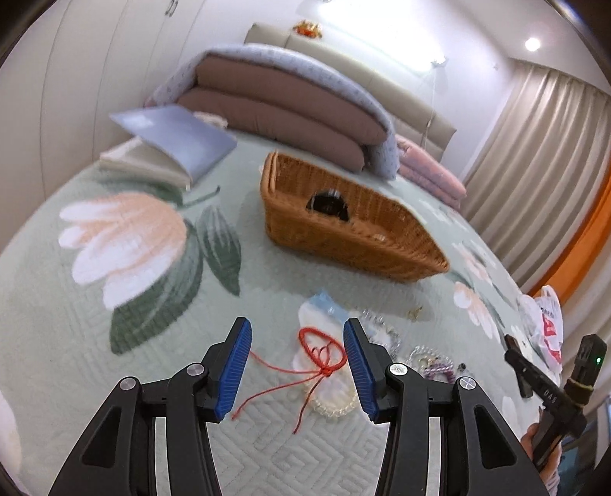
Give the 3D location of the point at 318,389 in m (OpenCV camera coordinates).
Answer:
(0.011, 0.110, 0.163)

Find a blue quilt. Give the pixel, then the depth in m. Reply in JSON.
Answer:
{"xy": [272, 60], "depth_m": 0.508}

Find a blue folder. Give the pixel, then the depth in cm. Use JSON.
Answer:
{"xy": [177, 135], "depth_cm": 31.7}

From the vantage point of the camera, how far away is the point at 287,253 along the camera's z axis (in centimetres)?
27.6

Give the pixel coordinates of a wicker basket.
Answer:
(343,224)

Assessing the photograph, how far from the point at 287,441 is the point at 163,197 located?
11.41 inches

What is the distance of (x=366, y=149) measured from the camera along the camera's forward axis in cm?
81.1

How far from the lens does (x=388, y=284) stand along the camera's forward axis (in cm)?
32.0

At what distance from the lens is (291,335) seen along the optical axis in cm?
19.4

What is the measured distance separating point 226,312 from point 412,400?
16.2 centimetres

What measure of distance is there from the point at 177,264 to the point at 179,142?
22.7 cm

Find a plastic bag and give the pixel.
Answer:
[544,325]

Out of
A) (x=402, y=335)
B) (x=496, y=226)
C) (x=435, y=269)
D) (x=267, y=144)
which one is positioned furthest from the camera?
(x=496, y=226)

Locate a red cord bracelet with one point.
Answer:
(318, 354)

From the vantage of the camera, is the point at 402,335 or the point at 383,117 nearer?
the point at 402,335

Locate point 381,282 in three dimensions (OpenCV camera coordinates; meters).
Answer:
(0.104, 0.047, 0.314)

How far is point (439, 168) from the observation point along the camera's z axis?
131.2 cm

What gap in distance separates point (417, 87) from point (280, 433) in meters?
2.333

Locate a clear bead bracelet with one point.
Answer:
[335,407]

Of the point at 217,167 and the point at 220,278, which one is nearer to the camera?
the point at 220,278

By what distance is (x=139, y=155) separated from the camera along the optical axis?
0.954ft

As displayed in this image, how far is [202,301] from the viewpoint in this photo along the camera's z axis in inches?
7.19

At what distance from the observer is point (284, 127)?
62.6 cm
